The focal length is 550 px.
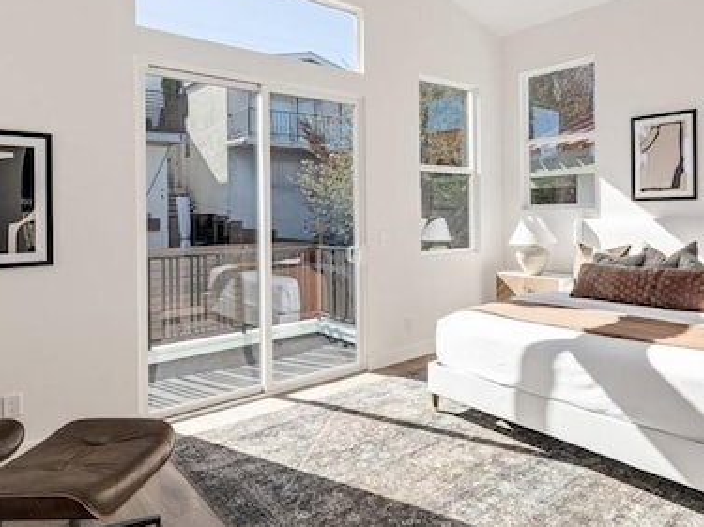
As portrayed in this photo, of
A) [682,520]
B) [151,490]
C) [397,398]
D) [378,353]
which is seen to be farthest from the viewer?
[378,353]

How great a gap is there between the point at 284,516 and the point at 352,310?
7.24ft

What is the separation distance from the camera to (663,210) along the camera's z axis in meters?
4.30

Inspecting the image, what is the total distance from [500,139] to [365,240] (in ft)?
6.69

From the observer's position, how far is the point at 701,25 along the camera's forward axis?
3939 mm

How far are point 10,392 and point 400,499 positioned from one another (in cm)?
220

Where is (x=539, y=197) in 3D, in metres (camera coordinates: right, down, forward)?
(1.91, -0.67, 5.33)

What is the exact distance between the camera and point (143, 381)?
373 cm

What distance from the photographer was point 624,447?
2571 millimetres

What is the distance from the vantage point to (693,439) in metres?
2.32

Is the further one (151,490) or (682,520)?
(151,490)

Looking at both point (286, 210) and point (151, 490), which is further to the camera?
point (286, 210)

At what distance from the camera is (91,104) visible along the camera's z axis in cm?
339

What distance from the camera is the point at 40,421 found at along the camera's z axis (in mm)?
3393

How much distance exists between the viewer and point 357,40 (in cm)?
450

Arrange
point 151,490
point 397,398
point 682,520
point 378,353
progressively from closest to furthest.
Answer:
1. point 682,520
2. point 151,490
3. point 397,398
4. point 378,353

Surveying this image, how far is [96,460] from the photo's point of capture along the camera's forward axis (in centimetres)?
230

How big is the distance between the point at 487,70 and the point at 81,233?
13.0 ft

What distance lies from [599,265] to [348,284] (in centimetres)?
199

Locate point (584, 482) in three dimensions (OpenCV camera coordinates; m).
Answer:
(1.15, 1.07, 2.66)

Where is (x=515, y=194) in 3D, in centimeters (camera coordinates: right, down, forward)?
(170, -72, 548)

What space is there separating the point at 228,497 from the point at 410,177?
3.01 m
